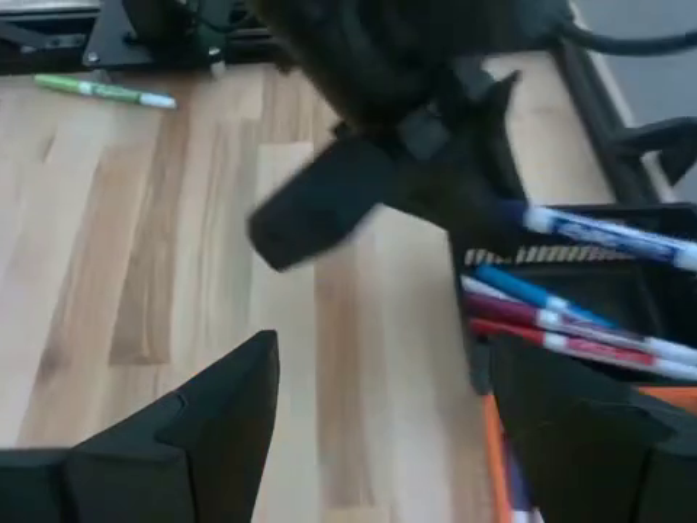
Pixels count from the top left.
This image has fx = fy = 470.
**What distance is there between the spot at x=494, y=263 and the spot at x=164, y=201? Give it in cm. Leave out the unit.**
24.5

**The spot at x=559, y=233 from the spot at x=407, y=278, distance? Give it in cm. Leave out the unit.**
12.3

**Could you work out the distance between the spot at x=535, y=371 and the spot at x=222, y=343? Give it in cm. Leave out the unit.**
24.4

